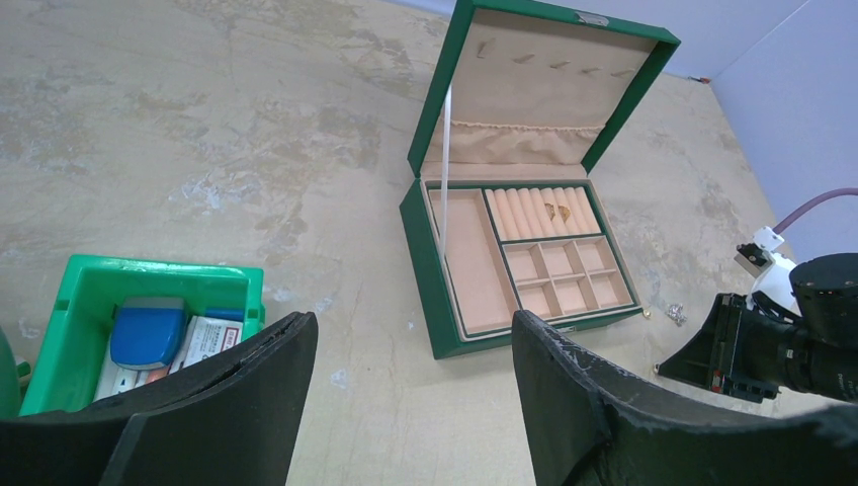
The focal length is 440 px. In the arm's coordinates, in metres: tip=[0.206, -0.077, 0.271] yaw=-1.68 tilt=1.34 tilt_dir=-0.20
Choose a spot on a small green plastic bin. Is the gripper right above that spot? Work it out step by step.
Small green plastic bin: at (102, 278)
Where the gripper would land: (317, 414)
Offset right in the image ≈ -0.161 m
Offset up in the image ≈ 0.071 m
Image right, in the arm's axes = (cos(yaw), sin(yaw)) = (cos(-1.68), sin(-1.68)) = (-0.109, -0.994)
Image up, in the arm's axes = (-sin(yaw), cos(yaw)) = (0.994, -0.109)
Move = offset right × image right + offset up × image up = -0.161 × (-0.109, -0.994) + 0.071 × (0.994, -0.109) = (0.088, 0.152) m
Goal = tip + move = (0.206, -0.077) + (0.088, 0.152) = (0.294, 0.075) m
Length of the move = √(0.088² + 0.152²) = 0.176 m
Lined up (within 0.02 m)? 0.176 ≥ 0.02, so no
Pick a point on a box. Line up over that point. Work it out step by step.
Box: at (546, 71)
Where the gripper would land: (317, 414)
Offset right in the image ≈ 0.153 m
Offset up in the image ≈ 0.285 m
Image right, in the arm's axes = (cos(yaw), sin(yaw)) = (cos(-1.68), sin(-1.68)) = (-0.109, -0.994)
Image up, in the arm's axes = (-sin(yaw), cos(yaw)) = (0.994, -0.109)
Move = offset right × image right + offset up × image up = 0.153 × (-0.109, -0.994) + 0.285 × (0.994, -0.109) = (0.267, -0.183) m
Goal = tip + move = (0.206, -0.077) + (0.267, -0.183) = (0.473, -0.260) m
Length of the move = √(0.267² + (-0.183)²) = 0.324 m
Lined up before moving (within 0.02 m)? 0.324 ≥ 0.02, so no
